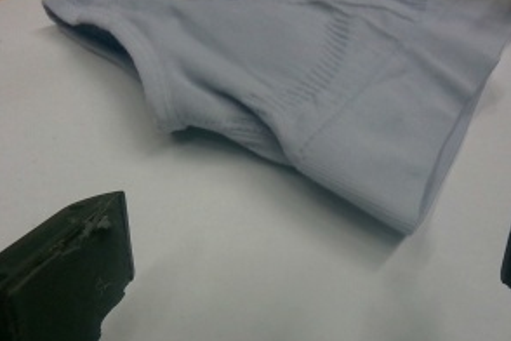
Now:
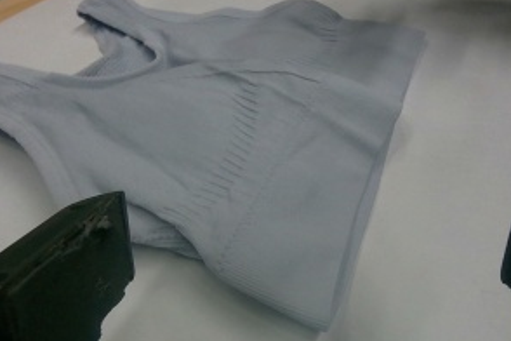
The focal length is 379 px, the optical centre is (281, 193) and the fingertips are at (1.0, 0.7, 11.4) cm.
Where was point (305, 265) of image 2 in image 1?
[390, 174]
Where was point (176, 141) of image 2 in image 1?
[266, 49]
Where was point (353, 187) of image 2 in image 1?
[441, 123]
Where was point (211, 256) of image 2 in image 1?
[292, 144]
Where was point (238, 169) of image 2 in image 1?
[326, 82]
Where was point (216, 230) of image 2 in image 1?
[300, 122]
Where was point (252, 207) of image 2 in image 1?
[339, 113]
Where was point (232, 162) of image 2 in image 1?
[319, 75]
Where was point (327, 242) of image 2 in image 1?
[412, 162]
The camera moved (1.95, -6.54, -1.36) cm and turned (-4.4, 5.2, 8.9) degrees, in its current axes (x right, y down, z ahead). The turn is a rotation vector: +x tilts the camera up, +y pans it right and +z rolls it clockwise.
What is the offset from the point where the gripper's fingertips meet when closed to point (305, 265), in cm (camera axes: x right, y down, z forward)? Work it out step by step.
In image 1: (390, 174)
Lens distortion: small
Without the rotation = (390, 174) rotated by (4.4, -5.2, -8.9) degrees = (348, 132)
Parallax in y = 132 - 265 = -133 px
Pixels from centre = 132 - 193 = -61 px
Depth = (focal length * move down - pixels from centre * move ahead) / parallax = (379 * (-6.54) - (-61) * (-1.36)) / (-133) = (-2478.66 - 82.96) / (-133) = -2561.62 / (-133) = 19.3 cm
Right of the camera = (x - centre x) * depth / focal length = (305 - 281) * 19.3 / 379 = 1.2 cm
Down from the camera = (y - centre y) * depth / focal length = (265 - 193) * 19.3 / 379 = 3.7 cm
Offset = (right, down, depth) - fingertips = (1.2, 3.7, 19.3) - (1.0, 0.7, 11.4) = (0.2, 3.0, 7.9) cm
Between the fingers? no
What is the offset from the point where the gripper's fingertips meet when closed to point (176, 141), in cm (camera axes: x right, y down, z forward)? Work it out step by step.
In image 1: (266, 49)
Lens distortion: small
Without the rotation = (266, 49) rotated by (4.4, -5.2, -8.9) degrees = (205, 20)
Parallax in y = 20 - 141 = -121 px
Pixels from centre = 20 - 193 = -173 px
Depth = (focal length * move down - pixels from centre * move ahead) / parallax = (379 * (-6.54) - (-173) * (-1.36)) / (-121) = (-2478.66 - 235.28) / (-121) = -2713.94 / (-121) = 22.4 cm
Right of the camera = (x - centre x) * depth / focal length = (176 - 281) * 22.4 / 379 = -6.2 cm
Down from the camera = (y - centre y) * depth / focal length = (141 - 193) * 22.4 / 379 = -3.1 cm
Offset = (right, down, depth) - fingertips = (-6.2, -3.1, 22.4) - (1.0, 0.7, 11.4) = (-7.2, -3.8, 11.0) cm
Between the fingers? no
